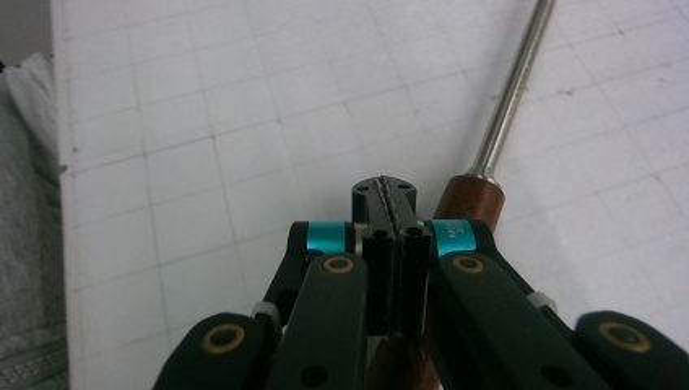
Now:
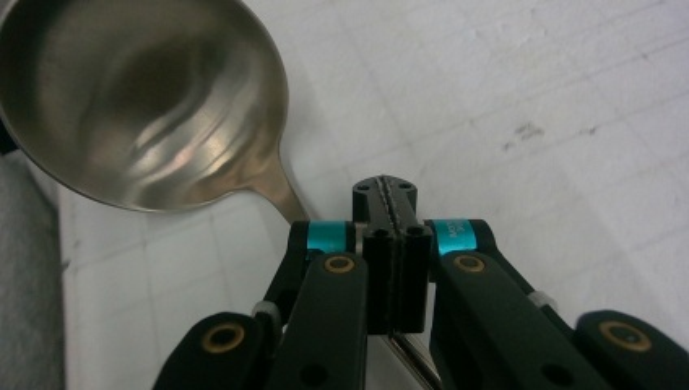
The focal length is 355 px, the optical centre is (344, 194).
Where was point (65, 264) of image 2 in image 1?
[62, 167]
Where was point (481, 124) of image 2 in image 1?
[473, 76]
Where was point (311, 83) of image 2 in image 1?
[317, 23]
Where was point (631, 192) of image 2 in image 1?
[596, 147]
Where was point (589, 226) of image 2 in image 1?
[558, 172]
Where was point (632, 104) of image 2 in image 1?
[606, 73]
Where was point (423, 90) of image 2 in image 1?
[422, 40]
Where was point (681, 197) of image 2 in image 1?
[636, 154]
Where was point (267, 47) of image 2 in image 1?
out of view
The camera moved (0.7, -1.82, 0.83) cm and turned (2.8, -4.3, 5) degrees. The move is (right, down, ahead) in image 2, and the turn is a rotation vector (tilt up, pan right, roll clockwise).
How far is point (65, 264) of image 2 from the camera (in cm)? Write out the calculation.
Same point in image 1: (62, 167)
Lens distortion: small
Without the rotation = (62, 167) rotated by (-2.8, 4.3, -5) degrees = (103, 208)
Parallax in y = 208 − 264 = -56 px
Pixels from centre = 208 − 194 = 14 px
Depth = (focal length × move down − pixels from centre × move ahead) ÷ parallax = (355 × (-1.82) − 14 × 0.83) ÷ (-56) = (-646.1 − 11.62) ÷ (-56) = -657.72 ÷ (-56) = 11.7 cm
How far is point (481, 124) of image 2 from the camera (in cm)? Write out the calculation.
Same point in image 1: (473, 76)
Lens distortion: small
Without the rotation = (473, 76) rotated by (-2.8, 4.3, -5) degrees = (491, 80)
Parallax in y = 80 − 124 = -44 px
Pixels from centre = 80 − 194 = -114 px
Depth = (focal length × move down − pixels from centre × move ahead) ÷ parallax = (355 × (-1.82) − (-114) × 0.83) ÷ (-44) = (-646.1 − (-94.62)) ÷ (-44) = -551.48 ÷ (-44) = 12.5 cm
